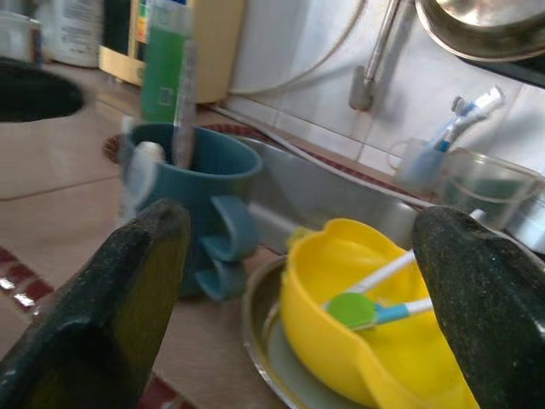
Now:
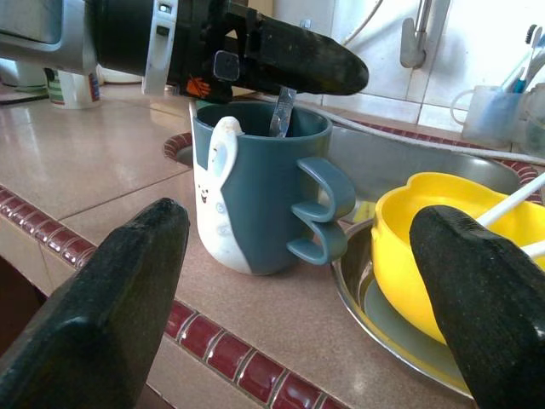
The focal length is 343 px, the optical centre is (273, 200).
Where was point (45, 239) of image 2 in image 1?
out of view
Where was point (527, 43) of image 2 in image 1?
[452, 110]
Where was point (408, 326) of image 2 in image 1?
[300, 363]
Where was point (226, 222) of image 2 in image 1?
hidden
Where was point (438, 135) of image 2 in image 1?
[373, 175]
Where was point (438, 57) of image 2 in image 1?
[383, 105]
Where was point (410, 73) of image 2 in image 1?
[357, 114]
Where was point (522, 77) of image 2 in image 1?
[446, 139]
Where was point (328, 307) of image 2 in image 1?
[234, 335]
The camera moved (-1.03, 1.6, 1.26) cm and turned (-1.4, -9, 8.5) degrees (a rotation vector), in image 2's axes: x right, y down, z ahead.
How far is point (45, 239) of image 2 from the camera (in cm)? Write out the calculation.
Same point in image 1: out of view, so can't triangulate
Estimated depth ≈ 24.6 cm
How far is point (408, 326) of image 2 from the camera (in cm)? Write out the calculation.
Same point in image 1: (300, 363)
Lens distortion: small
Corrected for the turn = (300, 363) rotated by (1.4, 9, -8.5) degrees = (379, 348)
Parallax in x = 379 − 408 = -29 px
Pixels from centre = 379 − 273 = 106 px
Depth = (focal length × move right − pixels from centre × move ahead) ÷ parallax = (343 × (-1.03) − 106 × 1.26) ÷ (-29) = (-353.29 − 133.56) ÷ (-29) = -486.85 ÷ (-29) = 16.8 cm
